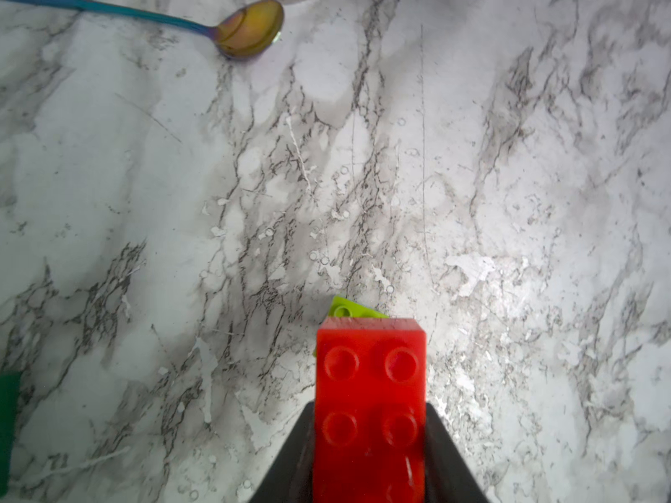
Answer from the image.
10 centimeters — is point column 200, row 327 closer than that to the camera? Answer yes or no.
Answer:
no
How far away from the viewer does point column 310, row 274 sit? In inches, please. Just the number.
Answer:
7.2
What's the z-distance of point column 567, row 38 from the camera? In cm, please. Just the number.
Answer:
20.1
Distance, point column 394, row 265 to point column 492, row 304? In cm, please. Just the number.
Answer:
7.1
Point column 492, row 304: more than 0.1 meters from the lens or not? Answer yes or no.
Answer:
yes
